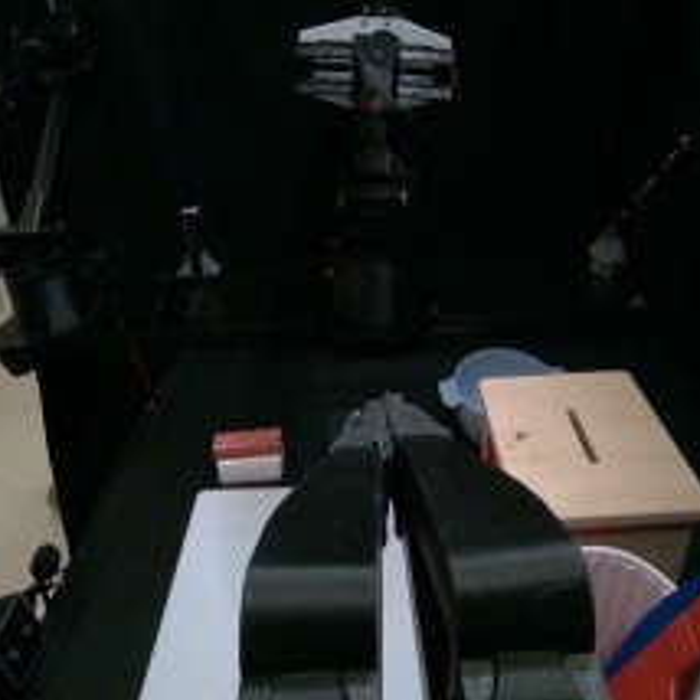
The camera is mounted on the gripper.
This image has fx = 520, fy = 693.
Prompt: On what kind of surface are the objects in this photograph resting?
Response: The objects are resting on a black surface.

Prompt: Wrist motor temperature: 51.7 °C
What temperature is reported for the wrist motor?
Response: 51.7 °C

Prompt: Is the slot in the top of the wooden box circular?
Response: No, it is long and narrow.

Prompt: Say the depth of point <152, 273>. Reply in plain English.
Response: Roughly 96.6cm.

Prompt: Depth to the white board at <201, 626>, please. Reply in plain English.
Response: Approximately 45.4cm.

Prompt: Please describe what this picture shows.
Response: The picture shows a black gripper reaching over a dark workspace with a white board, a small red and white object, a wooden box and some bowls, with another robotic arm in the background.

